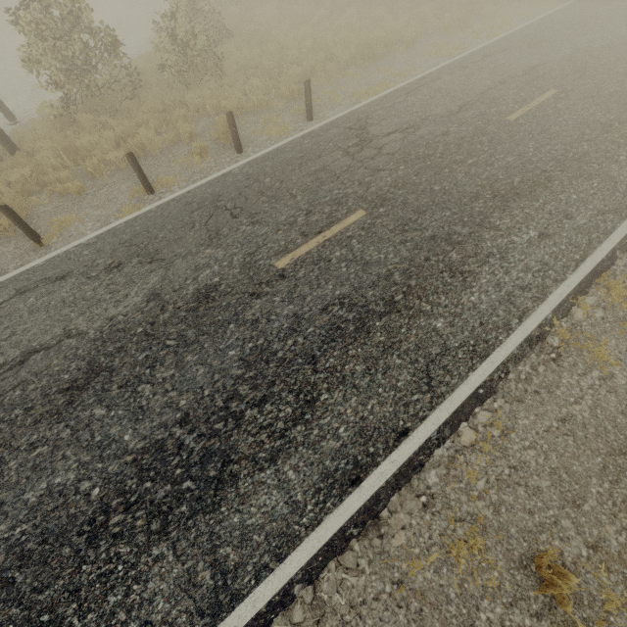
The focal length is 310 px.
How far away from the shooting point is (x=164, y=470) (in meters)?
4.03

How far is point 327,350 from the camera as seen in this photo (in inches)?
190

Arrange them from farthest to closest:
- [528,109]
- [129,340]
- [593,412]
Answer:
[528,109]
[129,340]
[593,412]

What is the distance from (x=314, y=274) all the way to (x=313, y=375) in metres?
1.91

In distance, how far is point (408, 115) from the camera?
8.62 m

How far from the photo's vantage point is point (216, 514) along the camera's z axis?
376 cm

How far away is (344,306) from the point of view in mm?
5234

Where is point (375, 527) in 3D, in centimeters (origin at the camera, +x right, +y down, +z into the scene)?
(74, 256, 375)

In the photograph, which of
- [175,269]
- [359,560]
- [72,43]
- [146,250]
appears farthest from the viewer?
[72,43]

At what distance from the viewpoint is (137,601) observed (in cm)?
337

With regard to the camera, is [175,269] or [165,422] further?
[175,269]

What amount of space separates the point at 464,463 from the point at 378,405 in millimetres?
1261

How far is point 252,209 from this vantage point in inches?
268

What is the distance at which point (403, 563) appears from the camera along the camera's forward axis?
3.56 metres

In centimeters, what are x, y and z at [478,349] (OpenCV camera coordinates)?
(250, 54, 475)

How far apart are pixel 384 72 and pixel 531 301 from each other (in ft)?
32.8

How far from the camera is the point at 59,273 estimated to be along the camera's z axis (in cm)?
619

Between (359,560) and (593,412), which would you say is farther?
(593,412)

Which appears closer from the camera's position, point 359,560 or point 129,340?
point 359,560

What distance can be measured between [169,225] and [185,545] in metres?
5.76

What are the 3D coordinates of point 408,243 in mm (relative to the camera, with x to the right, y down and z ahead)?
(1785, -1322, 5918)

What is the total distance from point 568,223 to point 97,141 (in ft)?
38.3

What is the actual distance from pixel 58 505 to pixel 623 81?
15.6 metres
